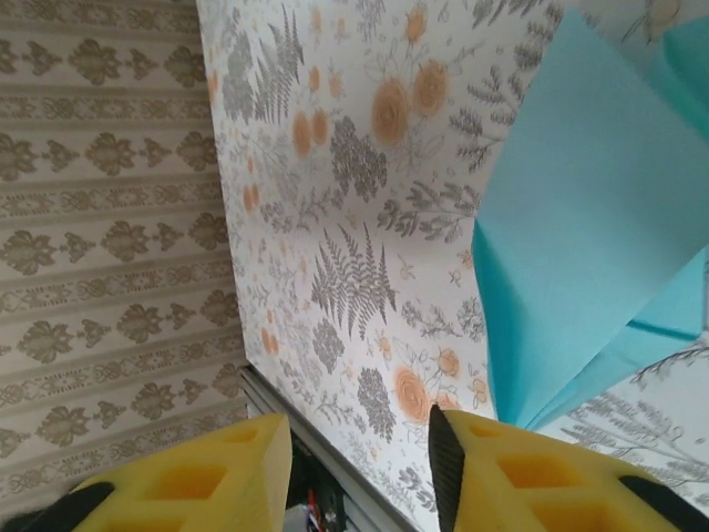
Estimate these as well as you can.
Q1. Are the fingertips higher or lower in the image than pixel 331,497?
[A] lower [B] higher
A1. B

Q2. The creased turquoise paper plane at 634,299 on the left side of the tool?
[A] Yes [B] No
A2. B

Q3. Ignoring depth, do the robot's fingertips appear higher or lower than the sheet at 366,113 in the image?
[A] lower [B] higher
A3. A

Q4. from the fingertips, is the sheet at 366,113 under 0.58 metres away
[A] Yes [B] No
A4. A

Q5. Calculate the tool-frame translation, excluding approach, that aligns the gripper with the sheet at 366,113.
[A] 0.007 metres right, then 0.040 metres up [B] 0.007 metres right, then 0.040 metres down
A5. A

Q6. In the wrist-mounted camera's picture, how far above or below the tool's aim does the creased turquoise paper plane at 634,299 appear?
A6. 0.005 metres up

